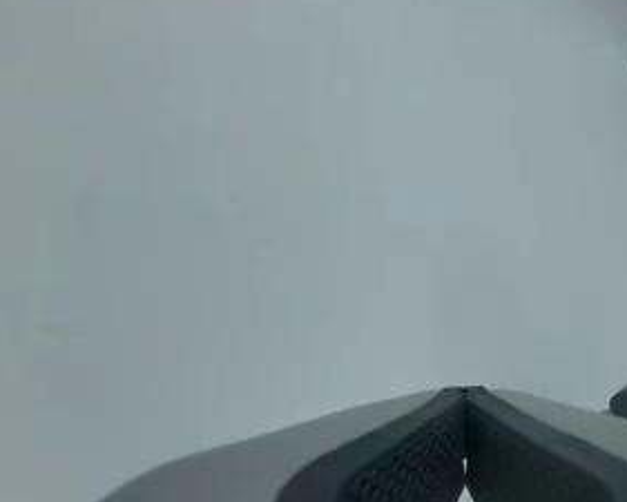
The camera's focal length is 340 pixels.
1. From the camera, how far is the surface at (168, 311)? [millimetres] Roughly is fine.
720 mm.
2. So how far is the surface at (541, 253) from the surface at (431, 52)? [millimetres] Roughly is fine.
586 mm.
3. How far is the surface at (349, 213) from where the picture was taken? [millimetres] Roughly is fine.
710 mm.
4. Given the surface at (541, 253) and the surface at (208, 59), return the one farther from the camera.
The surface at (208, 59).
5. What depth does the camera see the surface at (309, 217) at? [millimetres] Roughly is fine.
716 mm.
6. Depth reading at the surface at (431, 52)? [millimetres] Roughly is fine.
736 mm.
